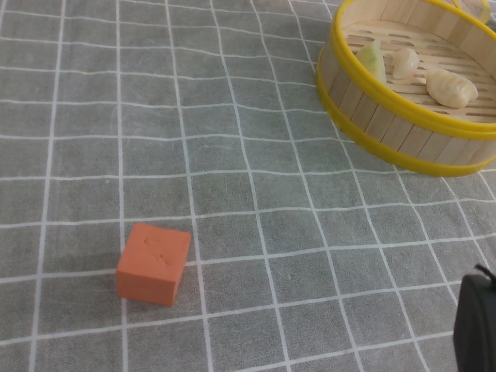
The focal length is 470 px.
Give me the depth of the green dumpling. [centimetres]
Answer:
46.9 cm.
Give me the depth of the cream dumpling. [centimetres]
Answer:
48.0 cm.
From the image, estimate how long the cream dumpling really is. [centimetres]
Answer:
5.7 cm.
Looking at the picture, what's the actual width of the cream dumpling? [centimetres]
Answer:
3.6 cm.
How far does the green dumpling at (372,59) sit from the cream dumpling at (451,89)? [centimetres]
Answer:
8.8 cm.
